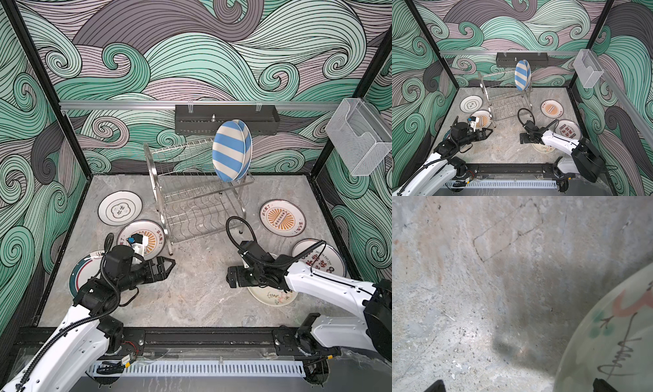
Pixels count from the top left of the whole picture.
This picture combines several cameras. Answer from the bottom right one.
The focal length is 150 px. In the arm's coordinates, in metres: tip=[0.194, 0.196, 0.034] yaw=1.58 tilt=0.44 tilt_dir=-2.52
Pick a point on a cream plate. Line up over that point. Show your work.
Cream plate: at (645, 351)
Going straight down, the gripper lands at: (526, 364)
Error right in the picture ≈ 0.079 m
Error up in the picture ≈ 0.019 m
Picture right, in the arm's axes = (cos(yaw), sin(yaw)) = (cos(1.58), sin(1.58)) = (-0.009, 1.000)
Picture up, in the arm's axes = (-sin(yaw), cos(yaw)) = (-1.000, -0.009)
Move = error right * picture right + error up * picture up = 0.079 * (-0.009, 1.000) + 0.019 * (-1.000, -0.009) = (-0.020, 0.079) m
New position = tip + move = (0.194, 0.196) + (-0.020, 0.079) = (0.174, 0.275) m
Distance to move = sqrt((-0.020)^2 + 0.079^2) = 0.081 m
Lined up already (within 0.02 m)? 0.081 >= 0.02, so no
